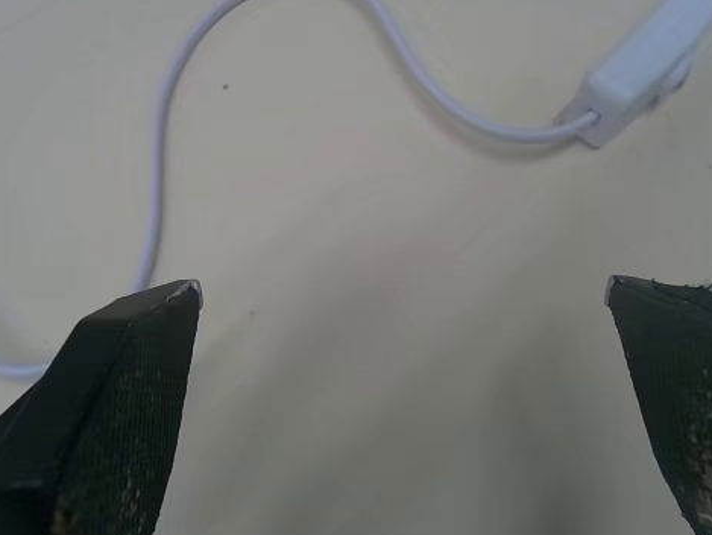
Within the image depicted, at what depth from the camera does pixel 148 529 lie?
3.09 inches

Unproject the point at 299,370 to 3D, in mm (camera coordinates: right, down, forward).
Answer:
(-13, 24, 144)

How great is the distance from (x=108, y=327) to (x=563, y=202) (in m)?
0.125

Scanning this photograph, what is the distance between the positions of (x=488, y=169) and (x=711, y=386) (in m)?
0.104

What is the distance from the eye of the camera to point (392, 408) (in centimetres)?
13.9

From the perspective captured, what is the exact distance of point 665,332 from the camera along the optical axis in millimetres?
85

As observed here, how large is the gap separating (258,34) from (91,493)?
0.172m

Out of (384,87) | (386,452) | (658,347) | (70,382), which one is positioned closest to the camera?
(70,382)

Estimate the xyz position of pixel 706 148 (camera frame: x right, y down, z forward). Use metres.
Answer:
(0.098, -0.033, 0.165)

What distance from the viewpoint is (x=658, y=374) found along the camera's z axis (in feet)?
0.288

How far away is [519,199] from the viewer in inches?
6.43

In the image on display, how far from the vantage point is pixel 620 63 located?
0.494 ft

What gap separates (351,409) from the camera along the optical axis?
0.138 m

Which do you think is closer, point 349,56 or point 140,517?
point 140,517

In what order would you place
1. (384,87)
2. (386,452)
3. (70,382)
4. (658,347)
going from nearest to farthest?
(70,382) → (658,347) → (386,452) → (384,87)

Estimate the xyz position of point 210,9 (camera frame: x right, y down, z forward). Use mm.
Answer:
(-52, -92, 210)

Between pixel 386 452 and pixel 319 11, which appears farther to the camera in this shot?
pixel 319 11

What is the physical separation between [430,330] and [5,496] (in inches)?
4.14

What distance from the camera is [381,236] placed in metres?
0.164

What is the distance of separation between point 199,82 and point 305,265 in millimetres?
79

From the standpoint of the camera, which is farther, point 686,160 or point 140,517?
point 686,160

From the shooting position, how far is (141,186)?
184 millimetres

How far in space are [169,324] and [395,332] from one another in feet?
0.234
